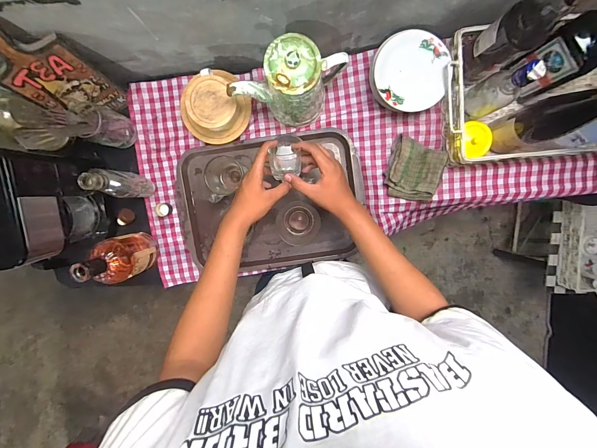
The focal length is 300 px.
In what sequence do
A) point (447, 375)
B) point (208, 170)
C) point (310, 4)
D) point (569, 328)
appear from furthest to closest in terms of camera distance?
point (569, 328) > point (208, 170) > point (310, 4) > point (447, 375)

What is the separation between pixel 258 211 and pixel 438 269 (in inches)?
51.23

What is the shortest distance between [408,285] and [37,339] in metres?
1.969

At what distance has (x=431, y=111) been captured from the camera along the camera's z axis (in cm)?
66.5

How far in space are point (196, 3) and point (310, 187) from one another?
0.340 m

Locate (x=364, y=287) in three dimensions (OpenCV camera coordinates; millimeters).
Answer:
(122, 118, 550)

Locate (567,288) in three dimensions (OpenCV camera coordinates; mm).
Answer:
(961, 230, 1062)

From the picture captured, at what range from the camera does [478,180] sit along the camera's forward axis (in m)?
0.678

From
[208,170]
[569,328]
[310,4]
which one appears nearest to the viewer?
[310,4]

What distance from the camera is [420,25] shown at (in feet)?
1.909

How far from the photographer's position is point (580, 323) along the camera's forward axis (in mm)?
1412

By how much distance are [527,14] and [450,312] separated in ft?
1.498

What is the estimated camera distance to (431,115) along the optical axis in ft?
2.191

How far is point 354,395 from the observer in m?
0.245

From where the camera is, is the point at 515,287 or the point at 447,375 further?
the point at 515,287

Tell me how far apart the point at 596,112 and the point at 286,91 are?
478 mm

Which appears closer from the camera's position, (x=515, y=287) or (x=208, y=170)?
(x=208, y=170)

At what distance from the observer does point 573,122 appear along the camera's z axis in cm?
48.3

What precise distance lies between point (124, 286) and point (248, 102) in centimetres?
129.3

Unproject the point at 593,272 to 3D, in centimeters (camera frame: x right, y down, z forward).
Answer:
(100.0, 16.4, 100.8)

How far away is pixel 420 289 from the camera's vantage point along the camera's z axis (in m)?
0.453

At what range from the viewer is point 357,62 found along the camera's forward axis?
0.669 meters

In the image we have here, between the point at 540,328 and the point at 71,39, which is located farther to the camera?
the point at 540,328
